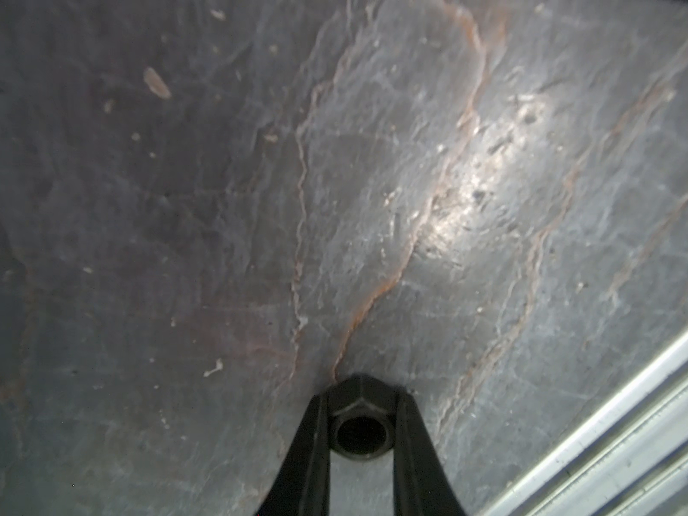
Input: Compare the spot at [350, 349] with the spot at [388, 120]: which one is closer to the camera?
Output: The spot at [388, 120].
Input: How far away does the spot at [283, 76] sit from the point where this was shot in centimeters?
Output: ~7 cm.
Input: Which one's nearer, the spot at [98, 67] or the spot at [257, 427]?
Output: The spot at [98, 67].
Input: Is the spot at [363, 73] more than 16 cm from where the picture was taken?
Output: No.
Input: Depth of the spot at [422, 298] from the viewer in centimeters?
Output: ~8 cm.
